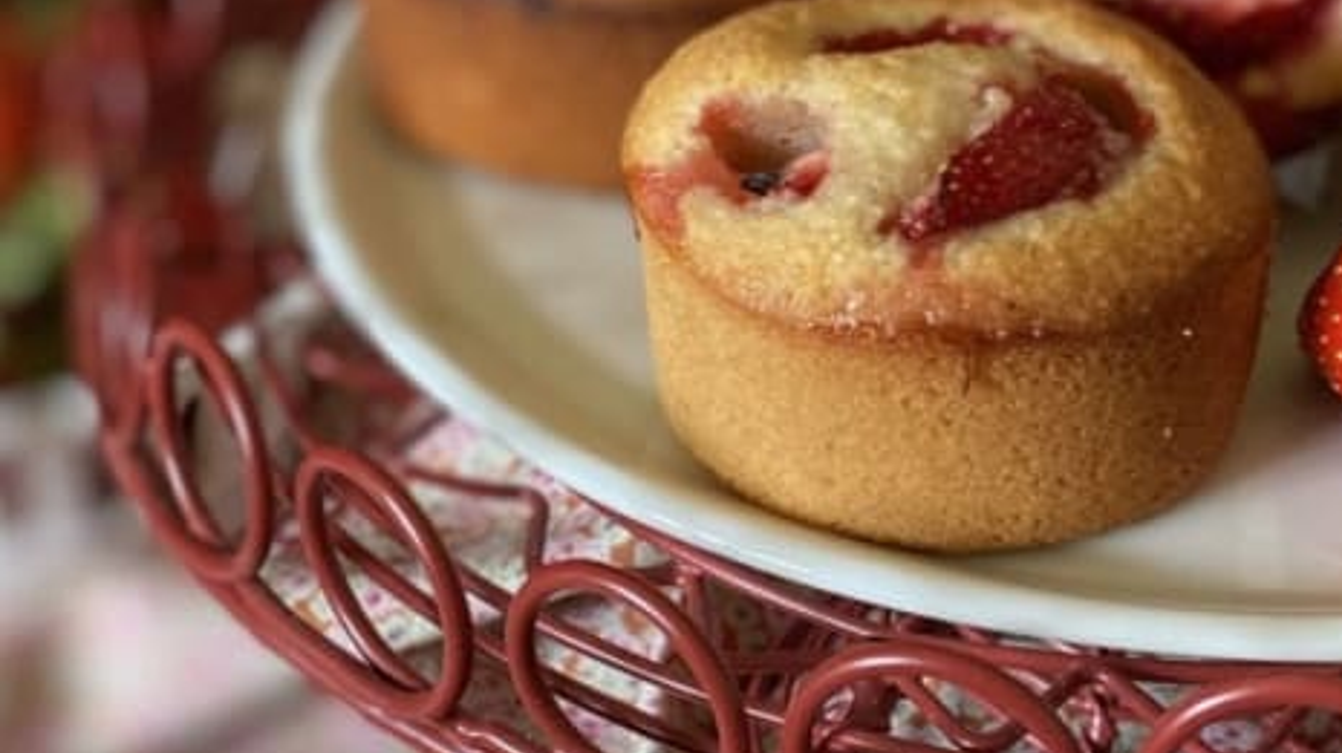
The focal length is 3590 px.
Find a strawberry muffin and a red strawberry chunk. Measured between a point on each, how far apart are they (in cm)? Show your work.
Strawberry muffin: pixel (948, 266), depth ≈ 37.8 cm
Red strawberry chunk: pixel (1025, 160), depth ≈ 38.8 cm
Difference across the image ≈ 1.4 cm
Depth difference = 38.8 − 37.8 = 1.0 cm
Distance = √(difference across the image² + depth difference²) = √(1.4² + 1.0²) = 1.7 cm
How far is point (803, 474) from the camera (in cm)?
38.8
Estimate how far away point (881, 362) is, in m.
0.379
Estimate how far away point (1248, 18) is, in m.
0.430
